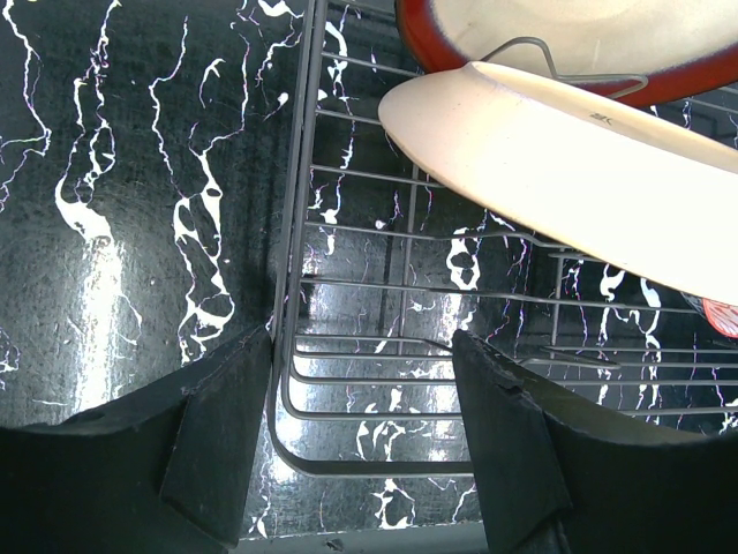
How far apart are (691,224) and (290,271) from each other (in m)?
0.19

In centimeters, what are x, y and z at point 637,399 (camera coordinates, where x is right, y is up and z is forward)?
(21.2, -9.4, 35.5)

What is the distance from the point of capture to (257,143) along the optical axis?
9.75 inches

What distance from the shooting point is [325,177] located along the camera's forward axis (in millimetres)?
261

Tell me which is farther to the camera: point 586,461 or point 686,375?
point 686,375

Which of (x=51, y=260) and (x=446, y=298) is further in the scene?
(x=446, y=298)

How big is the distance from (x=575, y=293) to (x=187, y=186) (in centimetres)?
26.9

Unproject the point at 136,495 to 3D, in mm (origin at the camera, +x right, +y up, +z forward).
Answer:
(-33, -30, 62)

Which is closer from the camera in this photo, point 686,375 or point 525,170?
point 525,170

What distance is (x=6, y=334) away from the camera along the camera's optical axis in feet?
0.71

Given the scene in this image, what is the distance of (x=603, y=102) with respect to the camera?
22.5 cm

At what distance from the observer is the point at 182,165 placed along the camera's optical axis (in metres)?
0.24

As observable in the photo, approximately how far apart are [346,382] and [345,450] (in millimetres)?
45

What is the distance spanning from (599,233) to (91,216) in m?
0.23

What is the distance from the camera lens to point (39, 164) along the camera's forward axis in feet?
0.71

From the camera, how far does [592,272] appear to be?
0.33 m

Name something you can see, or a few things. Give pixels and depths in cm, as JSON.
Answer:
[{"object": "plate", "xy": [577, 196], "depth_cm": 12.7}]

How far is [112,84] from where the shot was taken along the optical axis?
223 millimetres
